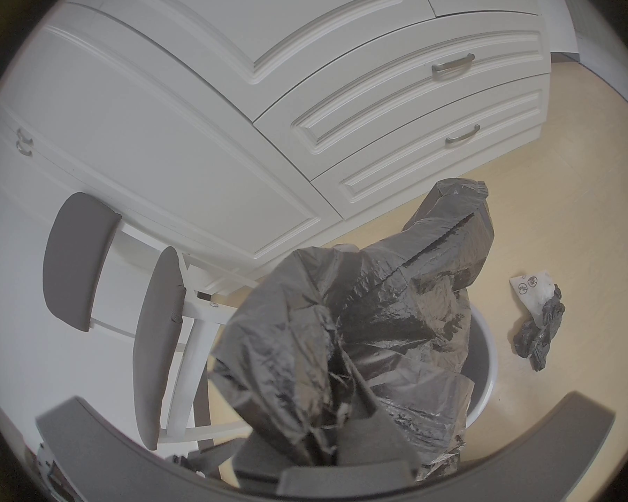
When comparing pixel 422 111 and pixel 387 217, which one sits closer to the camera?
pixel 422 111

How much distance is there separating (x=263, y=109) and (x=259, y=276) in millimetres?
662

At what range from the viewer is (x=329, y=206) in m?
0.501

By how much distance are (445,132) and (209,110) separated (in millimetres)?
505

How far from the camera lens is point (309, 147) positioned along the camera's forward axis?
345 millimetres

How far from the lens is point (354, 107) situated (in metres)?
0.282

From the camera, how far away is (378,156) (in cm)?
37.7

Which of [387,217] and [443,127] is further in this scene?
[387,217]

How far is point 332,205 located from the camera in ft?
1.624

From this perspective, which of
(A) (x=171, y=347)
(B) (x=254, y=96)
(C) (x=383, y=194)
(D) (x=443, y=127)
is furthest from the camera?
(C) (x=383, y=194)

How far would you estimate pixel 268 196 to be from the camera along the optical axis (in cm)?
43.9

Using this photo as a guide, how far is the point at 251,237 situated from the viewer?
559 mm

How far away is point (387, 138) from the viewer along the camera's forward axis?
33.9 cm

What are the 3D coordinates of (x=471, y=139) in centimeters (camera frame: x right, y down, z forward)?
(40.9, -29.7, 32.8)

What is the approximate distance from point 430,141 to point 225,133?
17.89 inches

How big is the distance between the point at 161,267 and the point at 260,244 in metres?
0.311

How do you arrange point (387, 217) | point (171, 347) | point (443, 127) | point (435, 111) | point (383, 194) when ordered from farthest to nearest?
point (387, 217) > point (383, 194) > point (443, 127) > point (435, 111) > point (171, 347)

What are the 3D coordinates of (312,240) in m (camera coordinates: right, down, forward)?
(-0.007, -0.036, 0.630)

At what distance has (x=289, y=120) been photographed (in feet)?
0.963

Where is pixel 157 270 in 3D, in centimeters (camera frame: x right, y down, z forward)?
(-41.1, 4.8, 38.0)

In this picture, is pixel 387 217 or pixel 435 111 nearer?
pixel 435 111

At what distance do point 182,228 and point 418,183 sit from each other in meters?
0.710

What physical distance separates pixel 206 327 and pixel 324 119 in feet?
1.371
